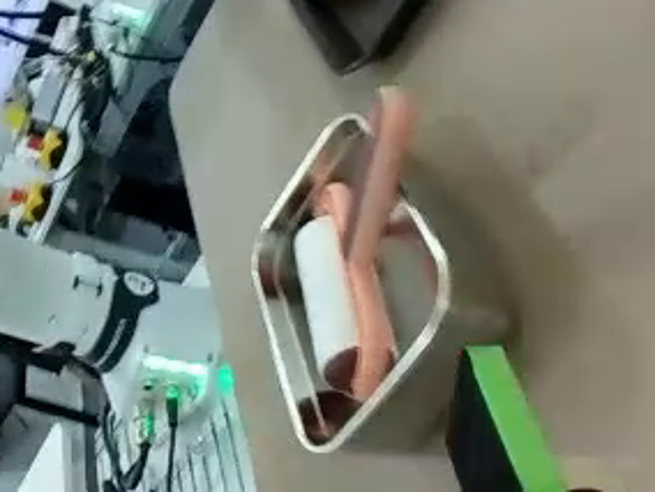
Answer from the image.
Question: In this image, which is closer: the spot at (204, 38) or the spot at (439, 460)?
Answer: the spot at (439, 460)

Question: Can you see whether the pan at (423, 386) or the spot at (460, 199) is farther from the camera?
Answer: the spot at (460, 199)

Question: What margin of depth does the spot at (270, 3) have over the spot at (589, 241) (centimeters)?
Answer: around 42 cm

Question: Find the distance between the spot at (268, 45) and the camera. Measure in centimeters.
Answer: around 77 cm

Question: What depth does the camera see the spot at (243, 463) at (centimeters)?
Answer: around 87 cm

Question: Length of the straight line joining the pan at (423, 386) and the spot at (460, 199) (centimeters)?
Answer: around 13 cm

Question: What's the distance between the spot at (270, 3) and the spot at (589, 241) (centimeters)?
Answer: around 52 cm

